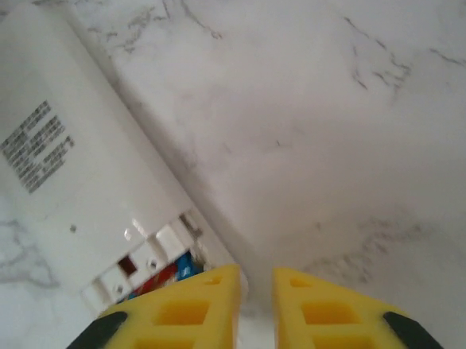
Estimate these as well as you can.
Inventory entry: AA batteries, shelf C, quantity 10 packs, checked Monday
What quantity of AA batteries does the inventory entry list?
10 packs
In the tool frame, where vertically is the remote control seen at (71,149) compared with the gripper's line of pointing? Roughly is fine. Say it as you would aloud.
up three centimetres
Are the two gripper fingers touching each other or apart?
Apart, with a gap between them
Please estimate how far the remote control seen at (71,149) lies ahead of the gripper tips along its pointing axis. Roughly is fine. Say it as you would aloud.
two centimetres
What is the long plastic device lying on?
It is lying on a pale surface with grey marble-like veins.
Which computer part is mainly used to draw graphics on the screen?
The graphics card (GPU)
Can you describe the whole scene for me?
A white plastic device that looks like the back of a remote control lies on a pale, marble-patterned surface, with red and blue parts showing at its lower end. Two yellow gripper fingers reach in from the bottom edge of the photo. The picture is slightly blurry.
